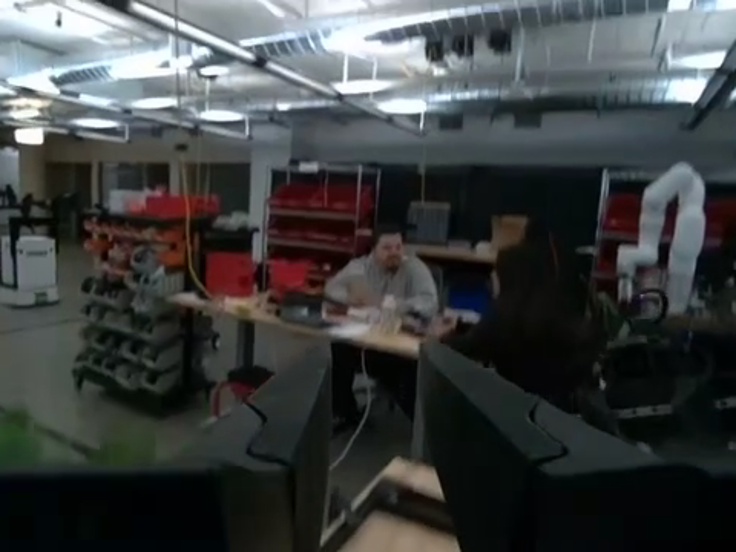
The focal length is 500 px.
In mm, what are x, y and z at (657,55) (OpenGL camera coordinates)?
(2267, 1732, -4066)

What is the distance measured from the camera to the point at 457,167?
5036 millimetres

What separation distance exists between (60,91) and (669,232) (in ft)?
18.41

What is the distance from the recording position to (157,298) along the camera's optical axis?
291.1 centimetres

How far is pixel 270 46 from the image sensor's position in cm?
401.7

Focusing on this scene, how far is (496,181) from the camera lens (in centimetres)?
494.1

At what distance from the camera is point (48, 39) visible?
176.62 inches

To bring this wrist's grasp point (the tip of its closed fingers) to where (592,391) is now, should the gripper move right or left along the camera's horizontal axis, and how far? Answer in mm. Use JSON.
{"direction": "right", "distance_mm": 266}

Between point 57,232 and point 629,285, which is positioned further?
point 57,232

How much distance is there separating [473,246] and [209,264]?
2.85 m

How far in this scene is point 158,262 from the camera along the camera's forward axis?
2.85 m

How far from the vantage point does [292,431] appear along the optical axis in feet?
0.21

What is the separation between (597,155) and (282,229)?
317.6 cm

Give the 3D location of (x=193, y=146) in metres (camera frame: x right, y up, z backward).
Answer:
(-1.927, 1.432, -5.363)

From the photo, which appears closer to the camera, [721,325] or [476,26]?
[721,325]

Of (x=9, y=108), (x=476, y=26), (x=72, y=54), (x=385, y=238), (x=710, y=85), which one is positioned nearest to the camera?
(x=385, y=238)

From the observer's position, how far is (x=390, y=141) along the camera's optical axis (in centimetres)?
525.4

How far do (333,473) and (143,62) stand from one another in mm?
4182

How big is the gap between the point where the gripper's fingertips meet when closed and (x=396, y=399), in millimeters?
2549

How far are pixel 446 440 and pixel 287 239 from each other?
5327mm

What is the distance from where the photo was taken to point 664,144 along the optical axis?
4.64m

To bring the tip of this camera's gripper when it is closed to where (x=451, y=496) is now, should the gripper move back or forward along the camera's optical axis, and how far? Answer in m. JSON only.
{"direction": "back", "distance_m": 0.022}

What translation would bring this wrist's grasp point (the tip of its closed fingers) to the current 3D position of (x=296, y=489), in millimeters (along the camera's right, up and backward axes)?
(-11, -6, 50)

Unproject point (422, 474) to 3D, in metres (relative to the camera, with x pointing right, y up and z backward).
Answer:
(0.105, -0.388, -0.975)

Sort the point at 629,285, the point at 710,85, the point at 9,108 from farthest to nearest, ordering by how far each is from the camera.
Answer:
the point at 9,108 > the point at 710,85 > the point at 629,285

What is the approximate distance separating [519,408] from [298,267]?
9.275 feet

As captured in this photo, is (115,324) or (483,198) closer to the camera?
(115,324)
